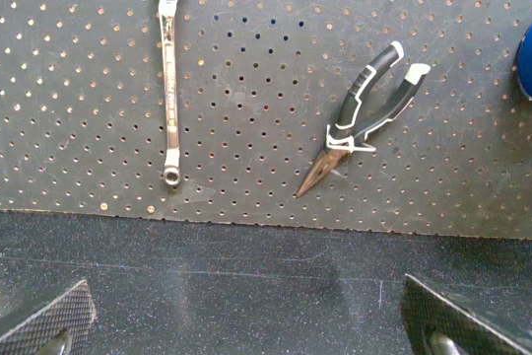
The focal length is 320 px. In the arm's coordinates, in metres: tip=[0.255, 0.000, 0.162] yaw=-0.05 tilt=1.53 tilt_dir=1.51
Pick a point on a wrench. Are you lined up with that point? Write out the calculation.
Wrench: pixel (168, 94)
Spot straight below the gripper: below the picture
Error right in the picture ≈ -0.080 m
Error up in the picture ≈ 0.230 m
Picture right, in the arm's axes = (cos(yaw), sin(yaw)) = (cos(-0.05), sin(-0.05)) = (0.999, -0.050)
Picture up, in the arm's axes = (-sin(yaw), cos(yaw)) = (0.050, 0.999)
Move = error right × picture right + error up × picture up = -0.080 × (0.999, -0.050) + 0.230 × (0.050, 0.999) = (-0.068, 0.234) m
Goal = tip + move = (0.255, 0.000) + (-0.068, 0.234) = (0.187, 0.234) m
Distance to move = √((-0.068)² + 0.234²) = 0.244 m
Lined up (within 0.02 m)? 0.244 ≥ 0.02, so no
